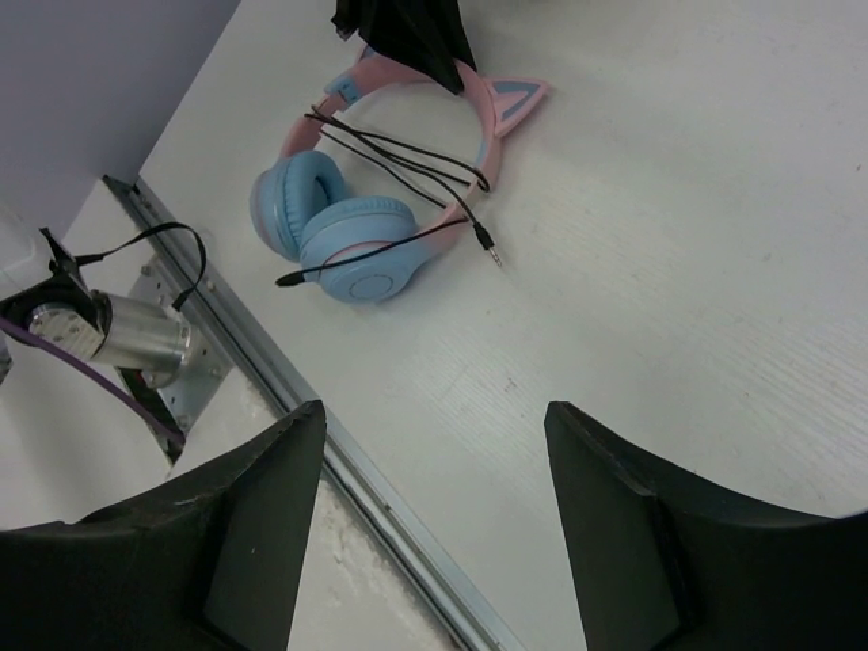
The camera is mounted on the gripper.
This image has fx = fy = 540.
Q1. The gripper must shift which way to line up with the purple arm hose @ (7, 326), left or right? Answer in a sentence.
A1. Relative to my fingers, the purple arm hose @ (7, 326) is on my left.

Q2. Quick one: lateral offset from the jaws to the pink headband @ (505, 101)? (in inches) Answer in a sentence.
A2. The sideways correction needed to align the end effector with the pink headband @ (505, 101) is 2.0 inches right.

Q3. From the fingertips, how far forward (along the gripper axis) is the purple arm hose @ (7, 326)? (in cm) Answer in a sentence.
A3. Looking down the gripper's axis, the fingertips are behind the purple arm hose @ (7, 326) by 18.2 centimeters.

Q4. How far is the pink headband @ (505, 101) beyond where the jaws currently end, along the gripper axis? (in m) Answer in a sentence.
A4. Counting only the direction the gripper points, the pink headband @ (505, 101) is ahead of the jaw tips by 0.295 meters.

